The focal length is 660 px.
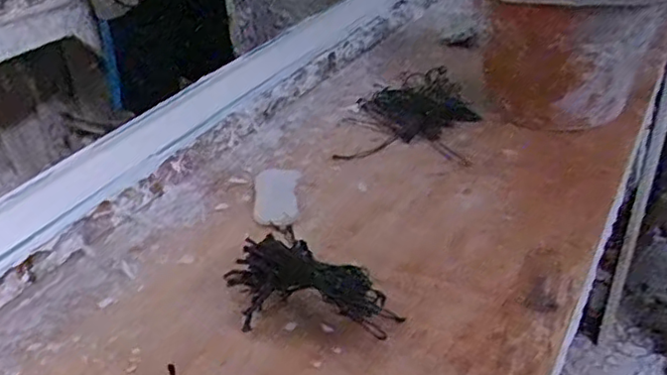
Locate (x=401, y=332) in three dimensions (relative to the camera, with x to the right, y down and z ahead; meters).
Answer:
(0.061, 0.131, 0.592)

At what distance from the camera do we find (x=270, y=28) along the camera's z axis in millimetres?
2239

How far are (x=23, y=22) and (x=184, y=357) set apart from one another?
1.264m

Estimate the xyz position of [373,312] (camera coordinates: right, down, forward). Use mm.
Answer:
(36, 113, 596)

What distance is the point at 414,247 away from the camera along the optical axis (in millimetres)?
714

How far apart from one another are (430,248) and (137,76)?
122.7 cm

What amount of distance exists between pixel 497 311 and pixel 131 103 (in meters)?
1.416

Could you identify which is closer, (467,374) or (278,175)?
(467,374)

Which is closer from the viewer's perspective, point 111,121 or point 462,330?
point 462,330

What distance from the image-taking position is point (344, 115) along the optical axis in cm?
96.6

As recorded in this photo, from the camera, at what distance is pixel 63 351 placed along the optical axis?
0.592m

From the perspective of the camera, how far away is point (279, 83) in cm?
95.0

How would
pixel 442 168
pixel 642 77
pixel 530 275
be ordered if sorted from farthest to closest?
pixel 642 77
pixel 442 168
pixel 530 275

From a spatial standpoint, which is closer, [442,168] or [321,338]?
[321,338]

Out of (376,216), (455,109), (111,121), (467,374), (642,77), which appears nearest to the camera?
(467,374)

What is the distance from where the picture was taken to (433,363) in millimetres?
562

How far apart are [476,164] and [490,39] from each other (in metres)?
0.285

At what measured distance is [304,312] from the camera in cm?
60.4

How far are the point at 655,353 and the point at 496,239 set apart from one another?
1.216 meters

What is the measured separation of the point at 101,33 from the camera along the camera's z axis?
1.634 meters

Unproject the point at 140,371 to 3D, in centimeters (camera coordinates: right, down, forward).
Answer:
(-16.5, 15.7, 56.1)

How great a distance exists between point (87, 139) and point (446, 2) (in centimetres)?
165.0

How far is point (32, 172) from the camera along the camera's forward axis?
8.201ft
